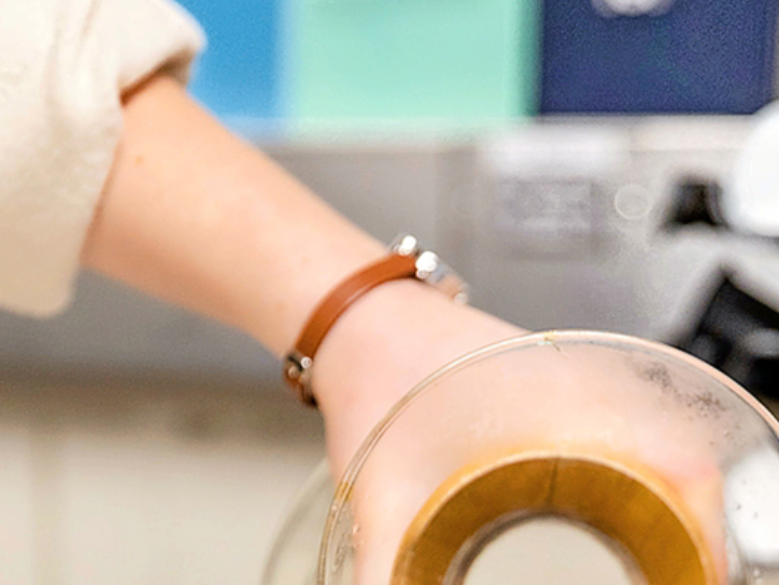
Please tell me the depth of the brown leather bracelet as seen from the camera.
~89.9 cm

